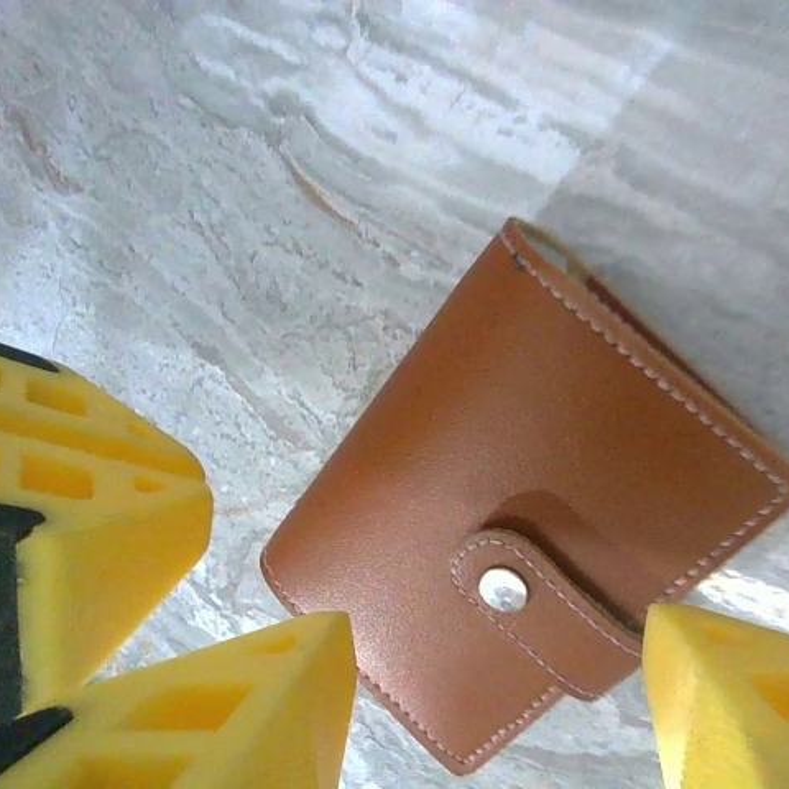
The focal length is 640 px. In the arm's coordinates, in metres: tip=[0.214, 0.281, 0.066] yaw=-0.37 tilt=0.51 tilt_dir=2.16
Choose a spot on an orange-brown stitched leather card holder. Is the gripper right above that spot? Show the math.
Orange-brown stitched leather card holder: at (543, 477)
Spot straight below the gripper: (564, 561)
Gap right in the picture ≈ -0.005 m
Gap up in the picture ≈ 0.015 m
Picture right, in the arm's axes = (cos(yaw), sin(yaw)) = (cos(-0.37), sin(-0.37)) = (0.932, -0.362)
Picture up, in the arm's axes = (-sin(yaw), cos(yaw)) = (0.362, 0.932)
Move = gap right × picture right + gap up × picture up = -0.005 × (0.932, -0.362) + 0.015 × (0.362, 0.932) = (0.001, 0.016) m
New position = tip + move = (0.214, 0.281) + (0.001, 0.016) = (0.215, 0.297) m
Distance to move = √(0.001² + 0.016²) = 0.016 m
Lined up (within 0.02 m)? 0.016 < 0.02, so yes
